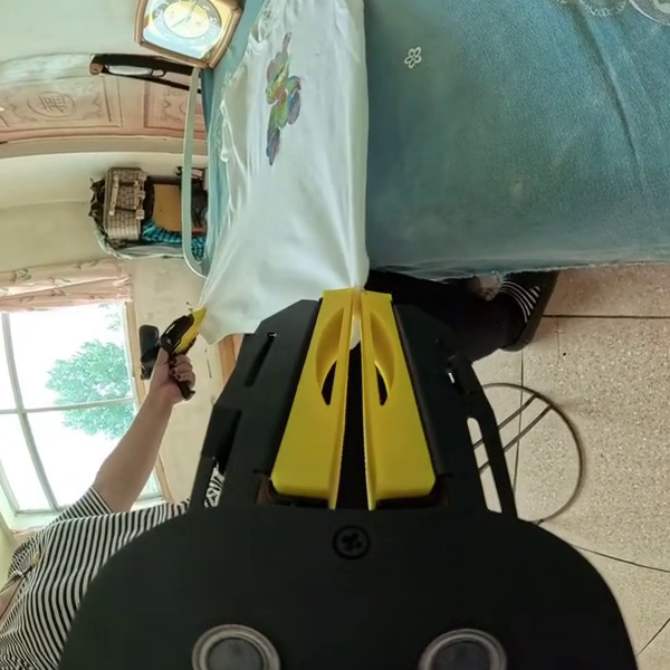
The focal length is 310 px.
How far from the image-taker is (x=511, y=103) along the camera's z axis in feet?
0.494

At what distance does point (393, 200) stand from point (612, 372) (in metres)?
0.620

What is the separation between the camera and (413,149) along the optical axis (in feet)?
0.770

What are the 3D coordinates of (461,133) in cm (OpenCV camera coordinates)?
(9.4, -15.0, 19.2)

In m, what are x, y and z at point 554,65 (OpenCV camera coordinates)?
(0.135, -0.163, 0.116)

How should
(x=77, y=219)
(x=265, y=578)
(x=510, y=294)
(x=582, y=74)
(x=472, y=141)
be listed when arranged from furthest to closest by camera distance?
(x=77, y=219) > (x=510, y=294) > (x=472, y=141) > (x=582, y=74) > (x=265, y=578)

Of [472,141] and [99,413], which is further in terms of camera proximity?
[99,413]

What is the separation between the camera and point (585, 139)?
4.66 inches

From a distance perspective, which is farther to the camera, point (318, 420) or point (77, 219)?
point (77, 219)

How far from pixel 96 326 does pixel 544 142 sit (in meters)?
3.386

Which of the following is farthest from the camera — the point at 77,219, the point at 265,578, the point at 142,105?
the point at 77,219

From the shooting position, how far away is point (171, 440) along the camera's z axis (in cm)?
289.2

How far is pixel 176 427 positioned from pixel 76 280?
1.703m

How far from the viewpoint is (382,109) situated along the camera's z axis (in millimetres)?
257

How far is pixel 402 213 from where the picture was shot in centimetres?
26.3

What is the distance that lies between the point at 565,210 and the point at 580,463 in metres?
0.737

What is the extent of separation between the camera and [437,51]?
0.617ft

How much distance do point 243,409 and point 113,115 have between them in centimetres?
214.9

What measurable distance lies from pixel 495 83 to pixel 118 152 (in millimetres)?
2344

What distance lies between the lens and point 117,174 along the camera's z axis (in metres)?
1.766

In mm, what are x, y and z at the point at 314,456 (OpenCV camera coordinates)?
(-5, 27, 68)

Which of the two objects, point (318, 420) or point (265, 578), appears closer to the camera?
point (265, 578)

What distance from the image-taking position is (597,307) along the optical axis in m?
0.517
